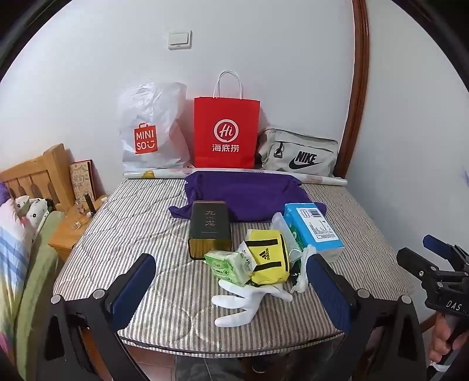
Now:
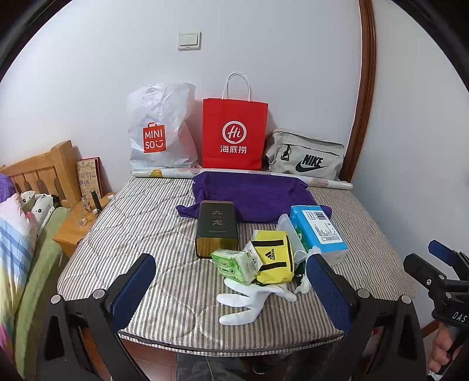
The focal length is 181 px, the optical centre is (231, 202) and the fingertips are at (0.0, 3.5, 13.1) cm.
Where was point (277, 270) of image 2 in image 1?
[272, 270]
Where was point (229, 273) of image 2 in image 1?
[223, 274]
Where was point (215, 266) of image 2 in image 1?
[209, 267]
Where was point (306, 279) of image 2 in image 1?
[303, 278]
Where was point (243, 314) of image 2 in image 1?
[239, 316]
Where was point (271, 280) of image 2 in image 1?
[266, 280]
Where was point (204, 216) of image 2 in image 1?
[196, 217]
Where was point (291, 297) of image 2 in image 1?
[287, 297]
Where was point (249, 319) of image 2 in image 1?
[245, 320]
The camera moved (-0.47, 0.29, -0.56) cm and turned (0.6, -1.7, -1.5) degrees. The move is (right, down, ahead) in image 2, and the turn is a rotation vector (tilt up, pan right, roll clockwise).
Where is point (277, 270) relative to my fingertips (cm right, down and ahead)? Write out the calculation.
Match in image 1: (272, 270)
Lens distortion: small
Without the rotation = (272, 270) rotated by (-0.6, 1.7, 1.5) degrees = (276, 274)
Disparity in y = 274 - 270 = 4 px, too small to triangulate
Estimated depth ≈ 28.5 cm
Right of the camera ≈ 7.8 cm
Down from the camera ≈ 11.5 cm
Offset = (right, down, depth) - fingertips = (7.8, 11.5, 28.5) - (0.0, 3.5, 13.1) = (7.8, 8.0, 15.4) cm
Is that point where the fingertips would close? no
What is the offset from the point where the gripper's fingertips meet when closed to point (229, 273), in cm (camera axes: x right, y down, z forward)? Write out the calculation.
Match in image 1: (223, 274)
Lens distortion: small
Without the rotation = (223, 274) rotated by (-0.6, 1.7, 1.5) degrees = (226, 276)
Disparity in x = 226 - 229 = -3 px, too small to triangulate
Estimated depth ≈ 28.7 cm
Right of the camera ≈ -0.3 cm
Down from the camera ≈ 11.8 cm
Offset = (right, down, depth) - fingertips = (-0.3, 11.8, 28.7) - (0.0, 3.5, 13.1) = (-0.3, 8.3, 15.6) cm
Is that point where the fingertips would close? no
